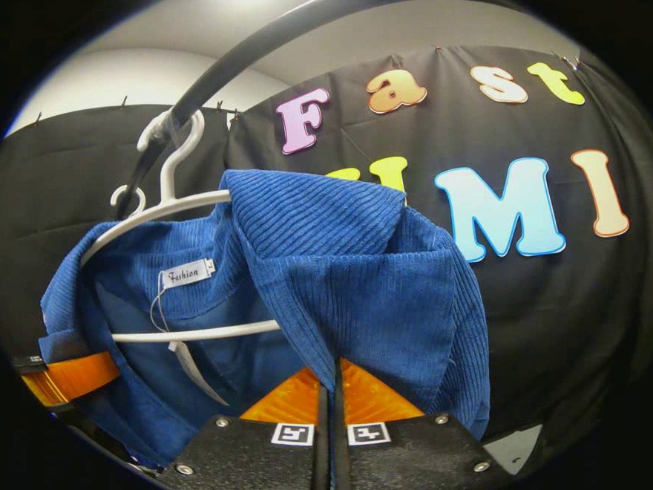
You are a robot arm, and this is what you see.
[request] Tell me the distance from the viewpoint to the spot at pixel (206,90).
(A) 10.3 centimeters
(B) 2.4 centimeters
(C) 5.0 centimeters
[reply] A
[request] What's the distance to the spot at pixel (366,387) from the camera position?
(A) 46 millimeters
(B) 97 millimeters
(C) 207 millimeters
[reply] B
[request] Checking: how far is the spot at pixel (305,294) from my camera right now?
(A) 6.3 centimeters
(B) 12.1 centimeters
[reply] B
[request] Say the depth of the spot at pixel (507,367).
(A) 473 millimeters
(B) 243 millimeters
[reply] A
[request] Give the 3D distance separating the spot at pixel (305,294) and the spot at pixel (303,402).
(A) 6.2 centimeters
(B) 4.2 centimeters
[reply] A
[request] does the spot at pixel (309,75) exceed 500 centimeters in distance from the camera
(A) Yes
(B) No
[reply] B
